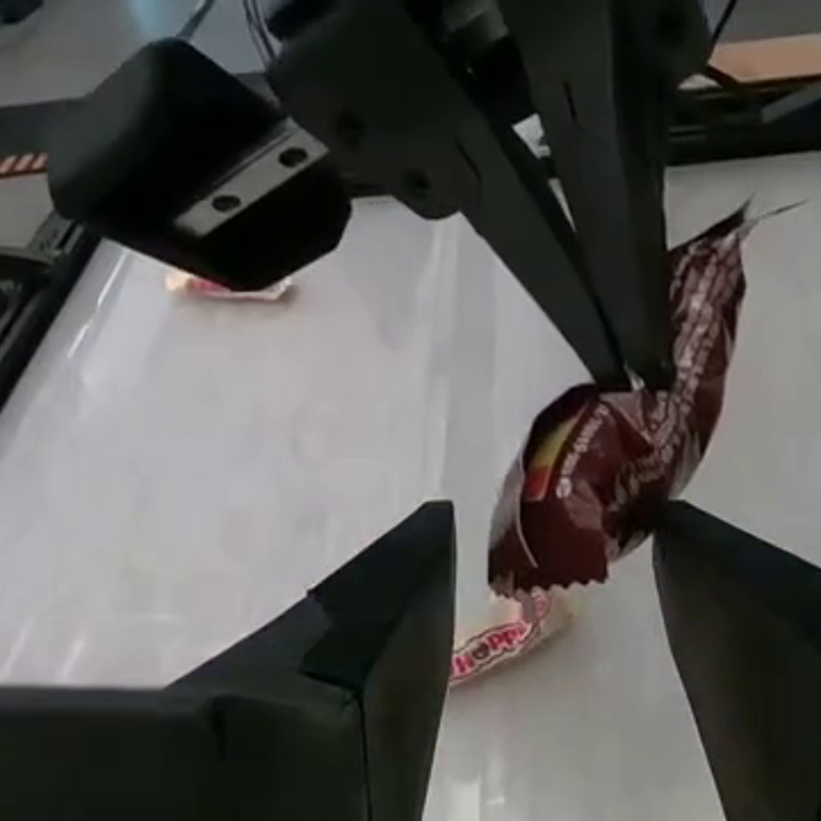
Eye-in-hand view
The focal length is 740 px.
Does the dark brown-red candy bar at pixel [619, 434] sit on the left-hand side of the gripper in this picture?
no
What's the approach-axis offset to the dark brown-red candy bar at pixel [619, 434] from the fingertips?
Approximately 2.9 centimeters.
